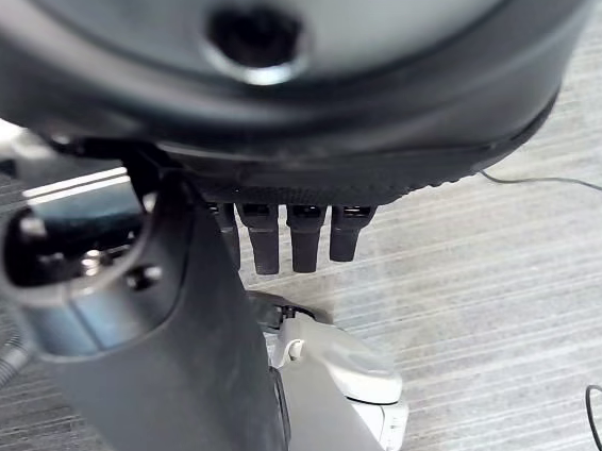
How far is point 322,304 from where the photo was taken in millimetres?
585

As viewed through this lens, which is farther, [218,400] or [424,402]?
[424,402]

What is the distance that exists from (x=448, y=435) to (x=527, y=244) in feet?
1.233

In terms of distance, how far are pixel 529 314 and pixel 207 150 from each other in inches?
27.85

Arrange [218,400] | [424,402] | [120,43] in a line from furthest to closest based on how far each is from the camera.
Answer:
[424,402] > [218,400] > [120,43]

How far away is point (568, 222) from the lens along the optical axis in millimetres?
604

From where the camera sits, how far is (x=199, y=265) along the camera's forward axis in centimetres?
6.3

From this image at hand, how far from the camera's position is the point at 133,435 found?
0.194 feet

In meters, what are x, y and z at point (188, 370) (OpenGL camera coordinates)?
(-0.021, -0.027, -0.059)

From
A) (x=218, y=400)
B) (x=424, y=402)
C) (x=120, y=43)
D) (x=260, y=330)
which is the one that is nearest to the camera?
(x=120, y=43)

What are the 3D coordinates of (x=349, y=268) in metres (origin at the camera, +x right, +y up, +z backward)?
(0.089, -0.080, -0.590)

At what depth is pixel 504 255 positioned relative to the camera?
59.8 centimetres

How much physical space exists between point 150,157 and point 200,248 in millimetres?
19

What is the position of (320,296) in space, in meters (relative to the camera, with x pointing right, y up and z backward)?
(0.036, -0.130, -0.587)

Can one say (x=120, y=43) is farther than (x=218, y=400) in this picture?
No

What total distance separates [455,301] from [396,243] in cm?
15.0

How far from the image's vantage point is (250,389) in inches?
3.17

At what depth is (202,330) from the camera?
0.203ft

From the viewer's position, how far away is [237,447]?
79 mm

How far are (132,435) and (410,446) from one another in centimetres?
66.1

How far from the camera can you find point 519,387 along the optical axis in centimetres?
57.9

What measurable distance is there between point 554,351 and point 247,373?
0.720 m
